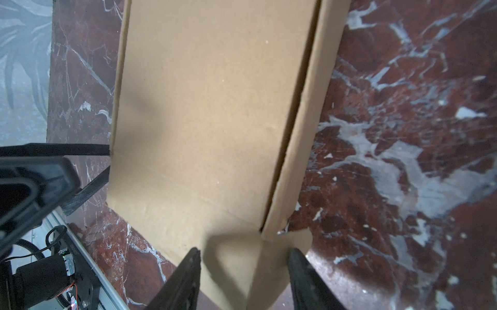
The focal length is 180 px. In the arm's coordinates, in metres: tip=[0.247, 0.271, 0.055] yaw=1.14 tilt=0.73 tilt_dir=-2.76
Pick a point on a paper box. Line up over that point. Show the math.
Paper box: pixel (215, 107)
Spot straight below the gripper: (240, 256)
Gap right in the image ≈ -0.010 m
Gap up in the image ≈ 0.075 m
Image right, in the arm's axes = (cos(yaw), sin(yaw)) = (cos(1.14), sin(1.14)) = (0.418, 0.909)
Image up, in the arm's axes = (-sin(yaw), cos(yaw)) = (-0.909, 0.418)
Move = gap right × image right + gap up × image up = -0.010 × (0.418, 0.909) + 0.075 × (-0.909, 0.418) = (-0.072, 0.022) m
Target = tip + move = (0.247, 0.271) + (-0.072, 0.022) = (0.175, 0.293) m
Length of the move = √((-0.072)² + 0.022²) = 0.075 m
Lined up before moving (within 0.02 m)? 0.075 ≥ 0.02, so no
